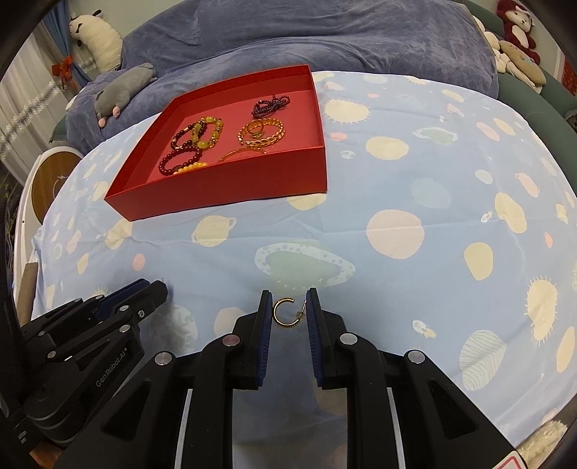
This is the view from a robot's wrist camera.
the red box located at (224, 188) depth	18.2 centimeters.
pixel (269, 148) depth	23.4 centimeters.
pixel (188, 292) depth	16.6 centimeters.
